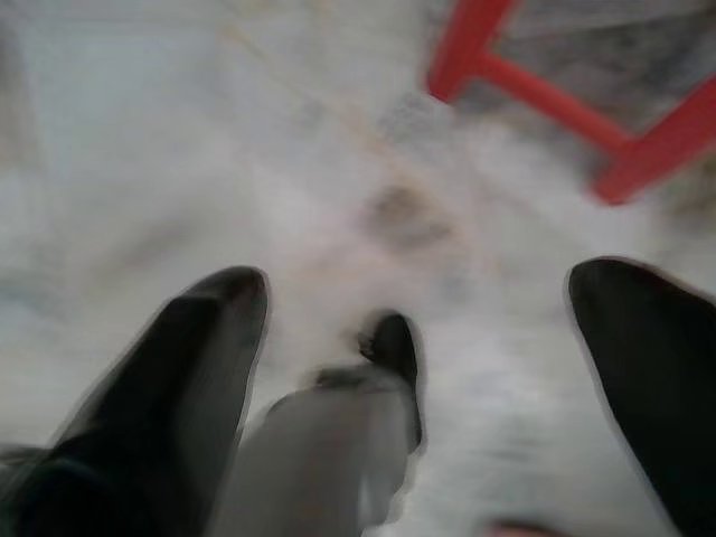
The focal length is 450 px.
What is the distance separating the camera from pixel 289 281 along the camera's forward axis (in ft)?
2.151

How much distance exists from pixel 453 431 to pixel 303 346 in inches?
9.41

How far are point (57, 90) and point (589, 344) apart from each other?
97.6 cm

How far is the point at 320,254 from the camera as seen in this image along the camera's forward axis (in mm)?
653

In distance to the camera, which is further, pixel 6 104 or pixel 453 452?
pixel 6 104

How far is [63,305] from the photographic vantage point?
0.688m

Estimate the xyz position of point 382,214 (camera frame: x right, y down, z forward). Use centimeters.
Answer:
(3.2, -7.0, 64.8)

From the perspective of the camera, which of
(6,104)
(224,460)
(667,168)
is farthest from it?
(6,104)

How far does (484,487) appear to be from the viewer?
2.026 feet

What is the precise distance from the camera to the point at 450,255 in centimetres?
63.6

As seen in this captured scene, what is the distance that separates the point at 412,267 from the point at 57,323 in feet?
1.772

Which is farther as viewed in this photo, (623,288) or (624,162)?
(624,162)

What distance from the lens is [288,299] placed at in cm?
65.4

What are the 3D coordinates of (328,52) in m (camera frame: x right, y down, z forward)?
(-0.046, -0.311, 0.666)

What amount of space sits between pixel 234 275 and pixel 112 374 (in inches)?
1.31

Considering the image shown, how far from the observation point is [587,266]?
0.318ft

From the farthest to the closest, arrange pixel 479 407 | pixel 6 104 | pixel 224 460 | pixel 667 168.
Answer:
pixel 6 104 → pixel 479 407 → pixel 667 168 → pixel 224 460

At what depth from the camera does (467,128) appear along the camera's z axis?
2.108 ft

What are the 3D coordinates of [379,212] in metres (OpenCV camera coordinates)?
(0.029, -0.073, 0.648)

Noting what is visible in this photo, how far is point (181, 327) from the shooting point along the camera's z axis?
69mm

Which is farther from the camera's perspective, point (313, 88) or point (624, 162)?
point (313, 88)

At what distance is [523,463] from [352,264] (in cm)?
35.8

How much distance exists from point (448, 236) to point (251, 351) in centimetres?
57.3
